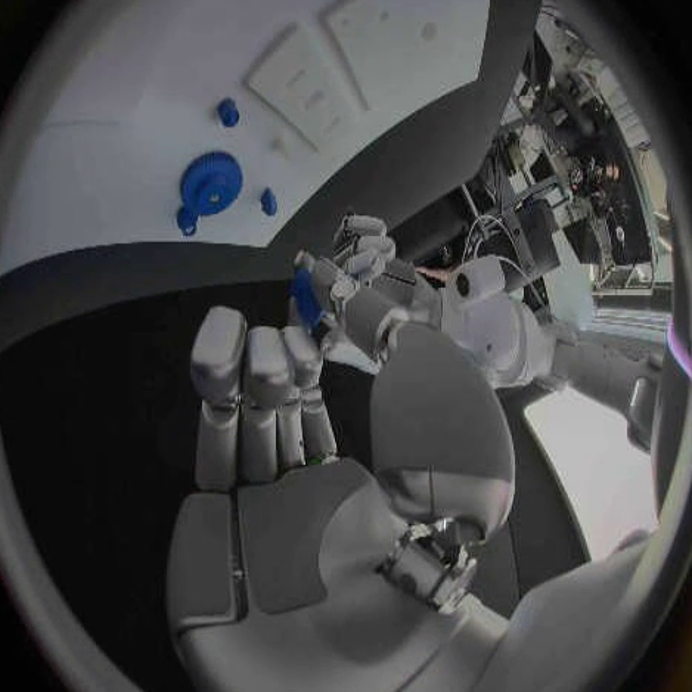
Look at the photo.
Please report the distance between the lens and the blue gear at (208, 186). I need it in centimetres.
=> 12.7 centimetres
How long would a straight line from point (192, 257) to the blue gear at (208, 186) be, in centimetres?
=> 14.1 centimetres
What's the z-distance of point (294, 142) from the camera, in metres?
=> 0.158 metres
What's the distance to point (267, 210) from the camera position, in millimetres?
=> 202 millimetres
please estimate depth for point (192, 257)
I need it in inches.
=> 8.8 inches
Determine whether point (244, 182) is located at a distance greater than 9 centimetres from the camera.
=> yes
